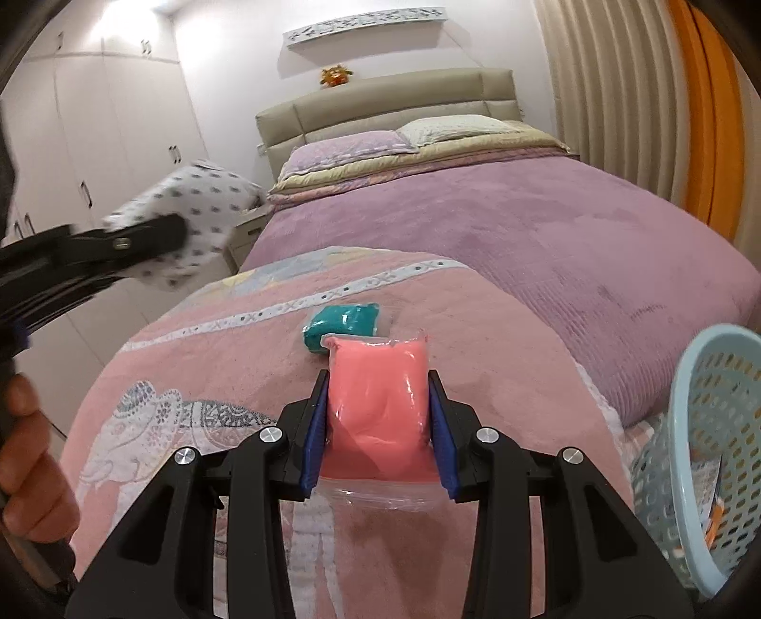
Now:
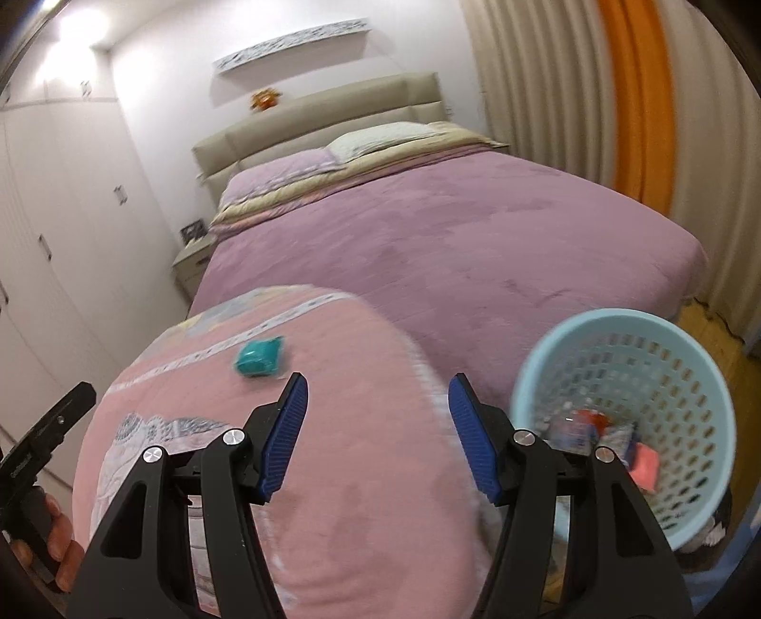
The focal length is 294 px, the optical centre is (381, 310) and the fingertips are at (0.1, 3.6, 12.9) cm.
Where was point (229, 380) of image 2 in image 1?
[288, 356]
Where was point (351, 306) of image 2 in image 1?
[477, 278]
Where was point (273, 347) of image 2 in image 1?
[365, 317]
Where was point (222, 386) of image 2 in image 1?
[275, 362]
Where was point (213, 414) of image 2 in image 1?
[258, 401]
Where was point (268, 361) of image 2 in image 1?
[359, 335]
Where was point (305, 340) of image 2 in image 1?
[412, 314]
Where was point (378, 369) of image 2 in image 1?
[530, 365]
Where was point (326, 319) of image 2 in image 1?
[442, 290]
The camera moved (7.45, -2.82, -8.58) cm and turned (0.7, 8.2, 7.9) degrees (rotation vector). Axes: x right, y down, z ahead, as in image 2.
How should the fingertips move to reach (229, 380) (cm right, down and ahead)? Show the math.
In image 1: (288, 356)
Lens distortion: too large to triangulate
Depth: about 29.1 cm
Right of the camera: about -17.0 cm
Down from the camera: about 7.9 cm
Offset = (right, down, depth) - fingertips = (-17.0, 7.9, 29.1) - (0.1, 3.6, 12.9) = (-17.1, 4.3, 16.2) cm
Between the fingers? no
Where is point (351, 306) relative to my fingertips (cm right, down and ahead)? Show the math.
In image 1: (477, 278)
Lens distortion: small
Corrected for the turn = (477, 278) rotated by (-0.7, -8.2, -7.9) degrees = (427, 273)
Disparity in x = 427 - 351 = 76 px
Pixels from centre = 427 - 381 = 46 px
Depth = (focal length * move right - pixels from centre * move ahead) / disparity = (294 * 7.45 - 46 * (-8.58)) / 76 = (2190.3 - (-394.68)) / 76 = 2584.98 / 76 = 34.0 cm
Right of the camera = (x - centre x) * depth / focal length = (351 - 381) * 34.0 / 294 = -3.5 cm
Down from the camera = (y - centre y) * depth / focal length = (306 - 310) * 34.0 / 294 = -0.5 cm
Offset = (right, down, depth) - fingertips = (-3.5, -0.5, 34.0) - (0.1, 3.6, 12.9) = (-3.6, -4.1, 21.1) cm
Between the fingers? no
